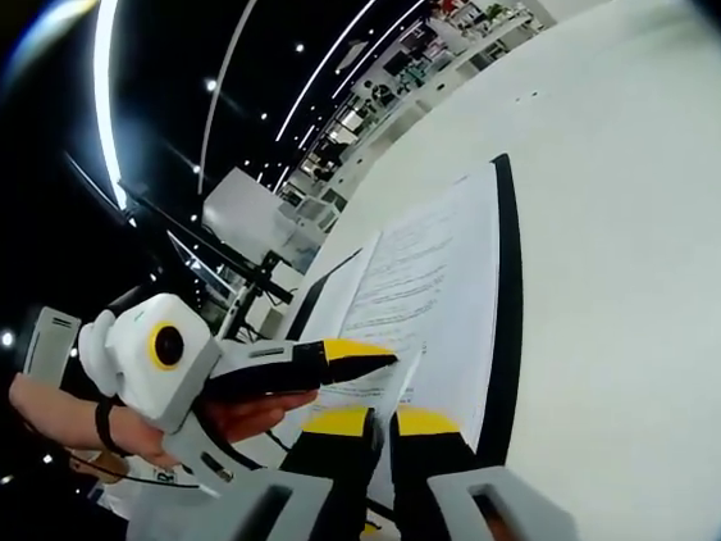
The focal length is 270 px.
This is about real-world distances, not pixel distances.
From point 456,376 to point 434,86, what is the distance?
7.843ft

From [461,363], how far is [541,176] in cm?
16.4

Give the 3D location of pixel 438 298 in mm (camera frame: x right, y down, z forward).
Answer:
(57, 20, 190)

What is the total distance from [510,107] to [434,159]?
168 mm

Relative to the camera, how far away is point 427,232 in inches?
10.74

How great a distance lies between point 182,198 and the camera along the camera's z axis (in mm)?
3693

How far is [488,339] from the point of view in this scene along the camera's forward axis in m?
0.13

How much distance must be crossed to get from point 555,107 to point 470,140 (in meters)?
0.16

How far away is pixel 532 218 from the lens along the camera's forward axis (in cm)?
16.2

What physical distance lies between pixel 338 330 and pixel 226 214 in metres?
4.60

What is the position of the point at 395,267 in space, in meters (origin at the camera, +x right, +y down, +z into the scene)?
(0.036, -0.004, 0.283)

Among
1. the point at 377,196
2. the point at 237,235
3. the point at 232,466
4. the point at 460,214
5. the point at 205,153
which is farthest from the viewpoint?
the point at 237,235

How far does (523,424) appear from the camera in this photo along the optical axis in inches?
3.53

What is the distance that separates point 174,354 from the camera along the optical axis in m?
0.12

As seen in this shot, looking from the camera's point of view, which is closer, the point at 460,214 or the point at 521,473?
the point at 521,473

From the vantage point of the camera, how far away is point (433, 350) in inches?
6.39

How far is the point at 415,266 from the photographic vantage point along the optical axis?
0.25 metres

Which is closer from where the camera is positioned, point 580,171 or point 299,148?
point 580,171

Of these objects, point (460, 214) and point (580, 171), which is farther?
point (460, 214)

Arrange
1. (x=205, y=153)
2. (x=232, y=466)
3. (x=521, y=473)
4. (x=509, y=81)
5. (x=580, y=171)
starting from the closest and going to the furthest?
1. (x=521, y=473)
2. (x=232, y=466)
3. (x=580, y=171)
4. (x=509, y=81)
5. (x=205, y=153)

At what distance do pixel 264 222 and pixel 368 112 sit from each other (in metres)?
2.91

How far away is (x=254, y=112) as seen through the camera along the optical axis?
12.651ft

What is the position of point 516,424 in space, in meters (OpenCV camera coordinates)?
(0.070, 0.069, 0.092)
